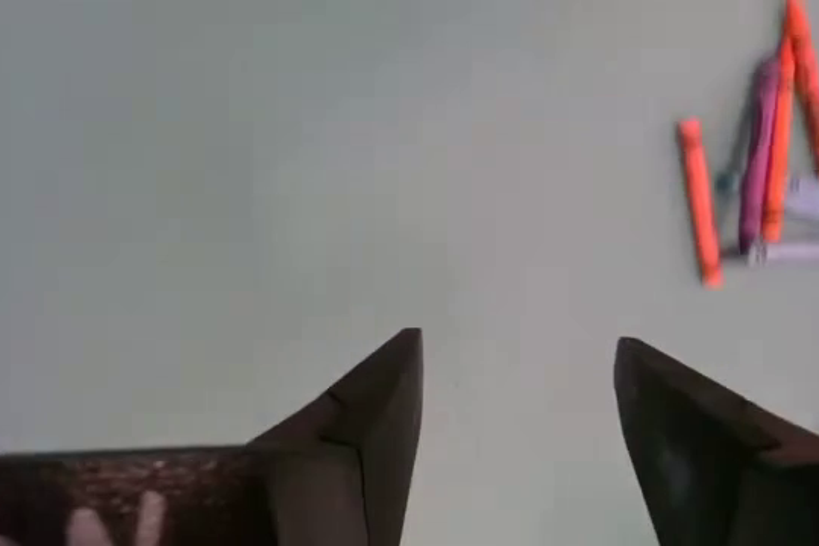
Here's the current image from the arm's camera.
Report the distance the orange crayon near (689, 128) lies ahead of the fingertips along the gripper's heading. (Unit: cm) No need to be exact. 14 centimeters
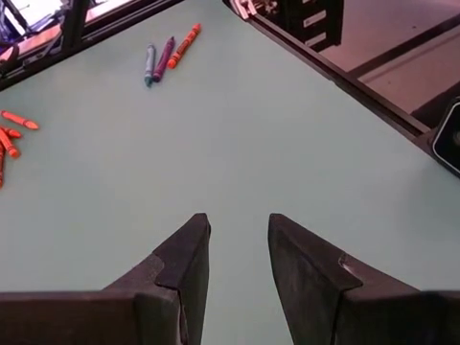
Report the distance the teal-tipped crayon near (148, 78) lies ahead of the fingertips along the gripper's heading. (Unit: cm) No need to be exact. 27 centimeters
